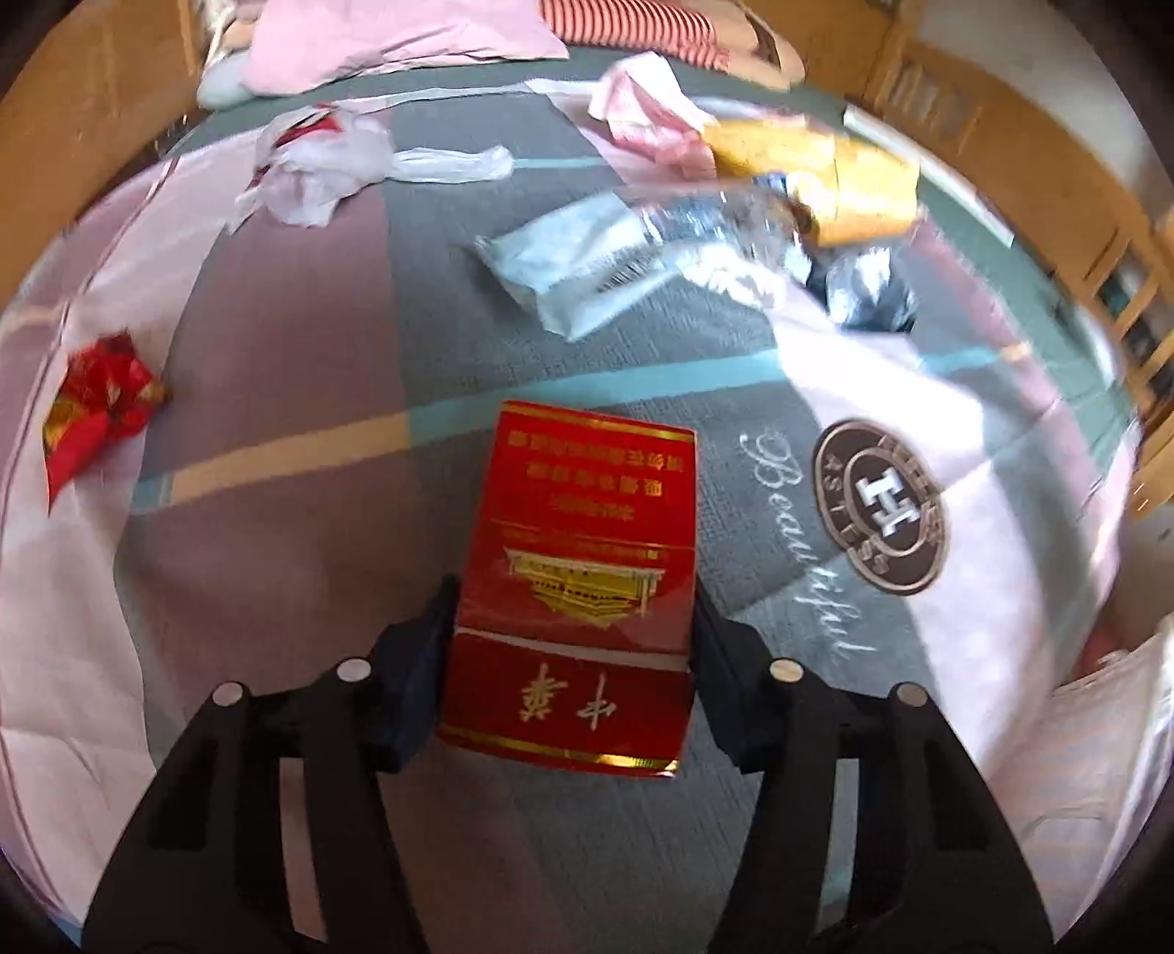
Of the two, the striped bedsheet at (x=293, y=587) and the yellow packet at (x=830, y=184), which is closest to the camera?
=> The striped bedsheet.
Of the two, the red cigarette box and the pale blue packet at (x=579, y=257), which is closest to the camera?
=> The red cigarette box.
Determine whether the red cigarette box is narrower than 80 millimeters. Write 1 for yes and 0 for no.
=> 1
Distance of the striped bedsheet relative to the yellow packet at (x=830, y=184), in millimeters?
=> About 262 millimeters.
The white plastic bag — depth, in millimeters?
=> About 156 millimeters.
